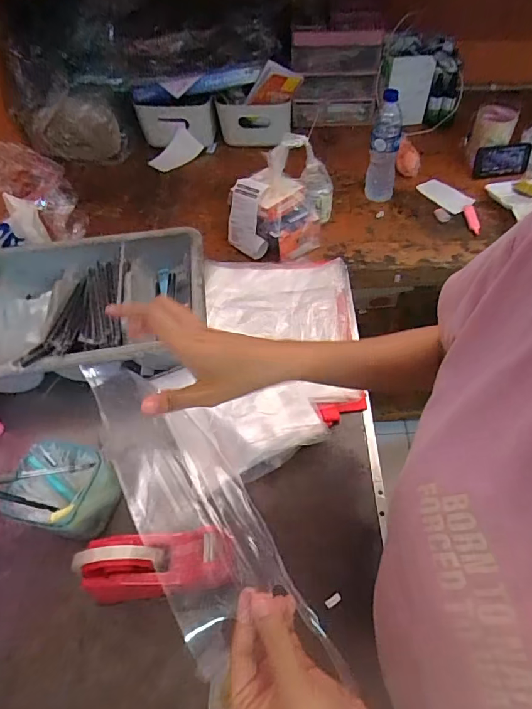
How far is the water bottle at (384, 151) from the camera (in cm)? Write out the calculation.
Edges: (393, 88), (376, 202)
Actual size ≈ 26.2 cm
Size in the image = √((393 - 376)² + (202 - 88)²) = 115 px
Focal length ≈ 430 px
Depth = focal length · actual size / size in the image = 430 · 26.2 / 115 = 98.0 cm
